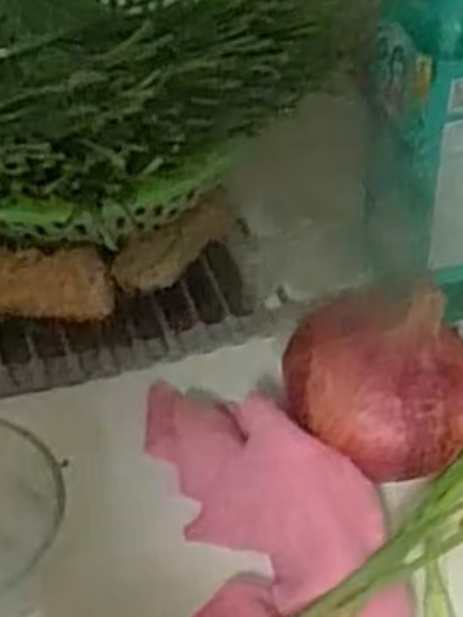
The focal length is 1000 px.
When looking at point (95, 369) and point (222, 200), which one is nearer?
point (95, 369)

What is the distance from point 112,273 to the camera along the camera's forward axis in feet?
2.01

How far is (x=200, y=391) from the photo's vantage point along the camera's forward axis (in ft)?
1.95

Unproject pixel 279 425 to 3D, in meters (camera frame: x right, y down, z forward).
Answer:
(0.026, 0.063, 0.532)

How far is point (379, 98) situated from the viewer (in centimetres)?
58.9

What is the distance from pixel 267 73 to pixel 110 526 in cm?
26.7

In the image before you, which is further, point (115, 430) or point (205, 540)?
point (115, 430)

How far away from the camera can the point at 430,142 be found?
0.54 m

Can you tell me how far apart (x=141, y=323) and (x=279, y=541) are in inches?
6.84

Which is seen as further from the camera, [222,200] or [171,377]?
[222,200]

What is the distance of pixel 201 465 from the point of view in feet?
1.81

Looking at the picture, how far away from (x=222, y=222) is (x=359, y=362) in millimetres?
186

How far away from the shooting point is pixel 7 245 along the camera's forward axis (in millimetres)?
630

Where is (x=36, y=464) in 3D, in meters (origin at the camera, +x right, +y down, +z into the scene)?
(-0.096, 0.077, 0.501)

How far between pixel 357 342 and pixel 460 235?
0.11 meters

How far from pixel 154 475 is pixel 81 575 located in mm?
69

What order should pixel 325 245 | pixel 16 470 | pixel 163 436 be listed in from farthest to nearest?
pixel 325 245
pixel 163 436
pixel 16 470

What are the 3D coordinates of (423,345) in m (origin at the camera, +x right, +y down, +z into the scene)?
(0.099, 0.019, 0.510)

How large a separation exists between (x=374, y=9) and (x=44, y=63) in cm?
26.7

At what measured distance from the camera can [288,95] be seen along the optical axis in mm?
578

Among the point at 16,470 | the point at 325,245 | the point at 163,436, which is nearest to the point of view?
the point at 16,470

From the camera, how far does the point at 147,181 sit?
530 millimetres

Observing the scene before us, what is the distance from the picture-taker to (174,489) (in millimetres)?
550
